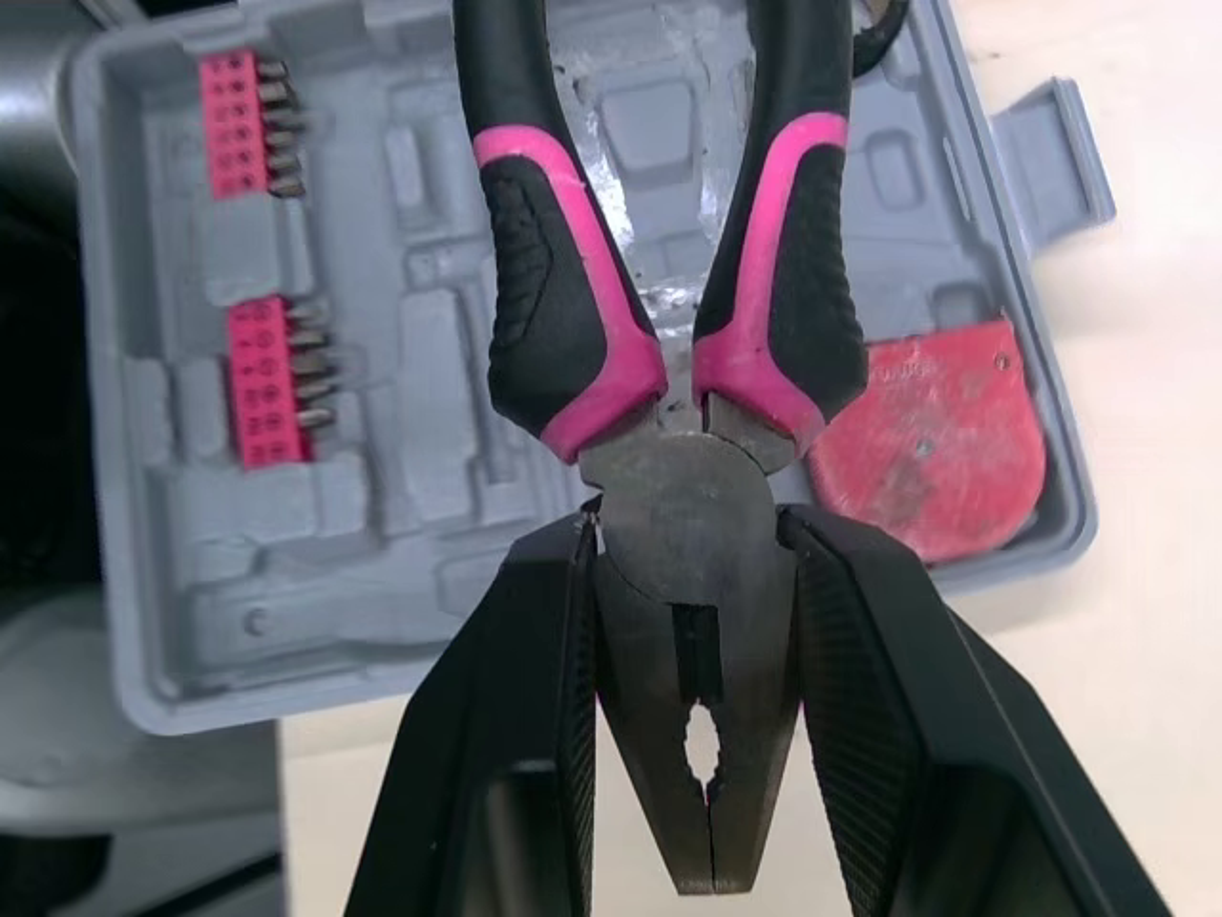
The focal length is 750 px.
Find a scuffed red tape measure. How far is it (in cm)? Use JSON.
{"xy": [936, 459], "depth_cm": 18.2}
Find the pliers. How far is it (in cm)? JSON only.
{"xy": [694, 574], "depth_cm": 8.6}
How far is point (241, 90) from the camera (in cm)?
21.3
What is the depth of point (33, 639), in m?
0.23
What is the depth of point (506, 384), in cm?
8.7
